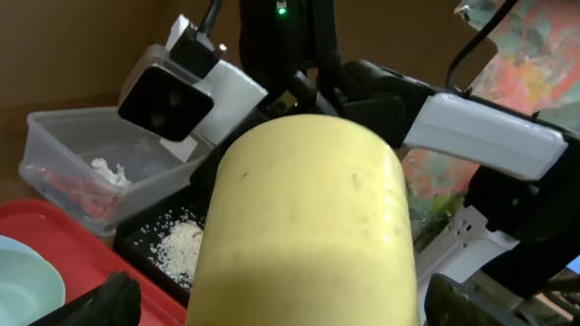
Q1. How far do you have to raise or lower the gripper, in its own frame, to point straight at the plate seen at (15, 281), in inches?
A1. Move the gripper 7.4 in down.

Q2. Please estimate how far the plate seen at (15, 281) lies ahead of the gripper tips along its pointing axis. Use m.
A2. Approximately 0.196 m.

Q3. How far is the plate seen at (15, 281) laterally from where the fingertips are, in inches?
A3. My estimate is 11.9 in left.

